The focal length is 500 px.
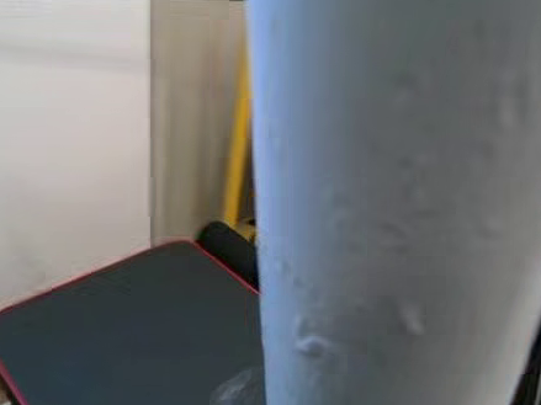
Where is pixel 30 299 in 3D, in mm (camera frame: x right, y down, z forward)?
(-265, 108, 557)

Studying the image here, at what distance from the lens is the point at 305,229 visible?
49mm

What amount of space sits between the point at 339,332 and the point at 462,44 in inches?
1.15

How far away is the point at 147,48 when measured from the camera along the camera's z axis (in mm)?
1001

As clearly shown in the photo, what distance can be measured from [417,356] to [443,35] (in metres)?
0.030

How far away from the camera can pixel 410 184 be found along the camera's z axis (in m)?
0.043

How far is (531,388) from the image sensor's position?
2.787 ft

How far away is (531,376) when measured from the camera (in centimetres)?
86.2

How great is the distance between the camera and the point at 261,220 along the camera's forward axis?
0.055 metres

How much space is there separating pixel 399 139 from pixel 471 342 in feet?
0.073

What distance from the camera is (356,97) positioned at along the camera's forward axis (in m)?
0.042

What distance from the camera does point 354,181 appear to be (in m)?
0.044

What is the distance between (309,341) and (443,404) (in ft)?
0.051

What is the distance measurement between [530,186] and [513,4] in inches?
0.59

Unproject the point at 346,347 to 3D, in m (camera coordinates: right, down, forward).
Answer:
(0.008, 0.015, 0.051)

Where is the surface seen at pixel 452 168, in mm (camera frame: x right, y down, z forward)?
(15, -3, 42)

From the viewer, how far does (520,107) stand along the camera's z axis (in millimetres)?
40
